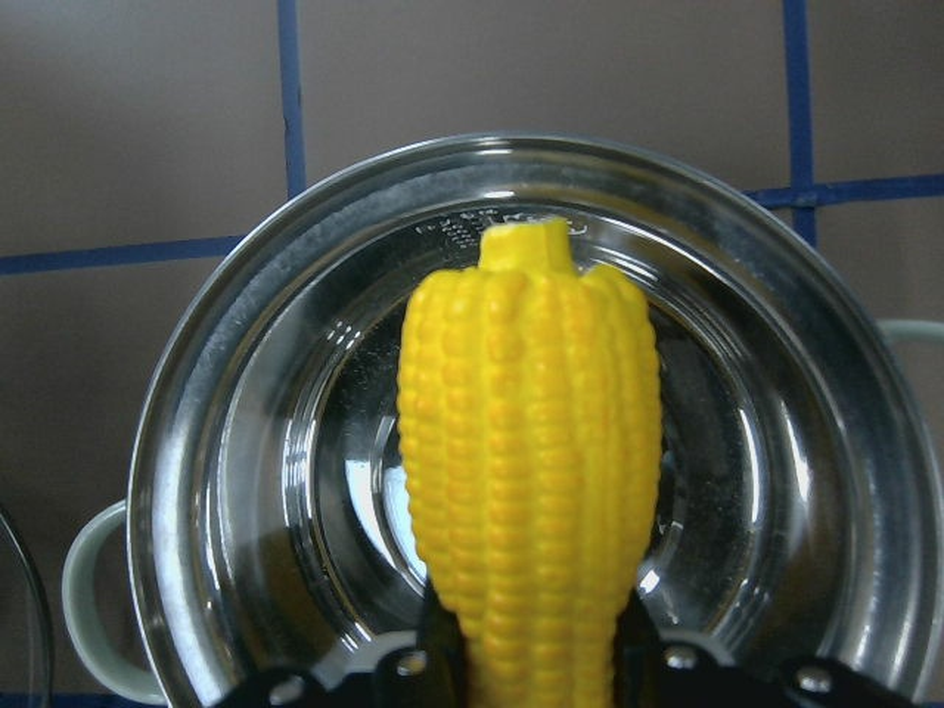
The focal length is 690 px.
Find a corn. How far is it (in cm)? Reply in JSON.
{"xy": [528, 375], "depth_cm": 12.2}
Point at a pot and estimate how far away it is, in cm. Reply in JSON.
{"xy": [267, 515], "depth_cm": 25.2}
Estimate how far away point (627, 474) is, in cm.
12.7
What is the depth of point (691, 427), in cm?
26.7
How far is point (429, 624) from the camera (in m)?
0.130
